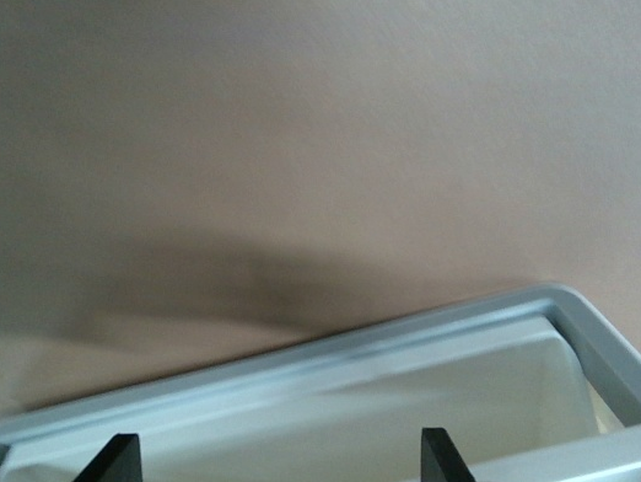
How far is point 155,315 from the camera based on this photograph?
8.22 inches

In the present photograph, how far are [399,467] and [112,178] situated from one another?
0.188 m

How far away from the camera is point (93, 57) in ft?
0.484

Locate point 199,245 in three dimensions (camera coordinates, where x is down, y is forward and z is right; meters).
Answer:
(0.002, 0.190, -0.048)

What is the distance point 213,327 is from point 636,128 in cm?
19.0

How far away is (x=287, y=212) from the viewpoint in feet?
0.609

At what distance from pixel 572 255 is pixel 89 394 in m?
0.240

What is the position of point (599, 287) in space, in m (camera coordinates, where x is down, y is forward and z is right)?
(0.022, 0.225, 0.133)

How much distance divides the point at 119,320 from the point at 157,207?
62 millimetres

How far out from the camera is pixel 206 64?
152 mm

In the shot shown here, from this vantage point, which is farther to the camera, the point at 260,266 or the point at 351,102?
the point at 260,266

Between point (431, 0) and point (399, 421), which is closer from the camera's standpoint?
point (431, 0)

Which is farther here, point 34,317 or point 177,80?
point 34,317

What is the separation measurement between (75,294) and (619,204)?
231 mm

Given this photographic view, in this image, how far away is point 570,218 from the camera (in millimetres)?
200

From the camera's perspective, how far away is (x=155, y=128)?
0.532ft

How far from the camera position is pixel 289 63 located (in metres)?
0.154

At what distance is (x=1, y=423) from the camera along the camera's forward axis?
0.231 m

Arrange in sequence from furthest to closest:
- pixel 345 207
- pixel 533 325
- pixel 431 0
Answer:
pixel 533 325 > pixel 345 207 > pixel 431 0

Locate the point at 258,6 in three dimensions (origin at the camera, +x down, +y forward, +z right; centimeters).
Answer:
(-7.0, 14.4, -1.9)

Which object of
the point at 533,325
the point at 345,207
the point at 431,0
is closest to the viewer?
the point at 431,0

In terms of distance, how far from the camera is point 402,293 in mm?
216

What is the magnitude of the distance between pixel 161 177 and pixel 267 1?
0.070 m
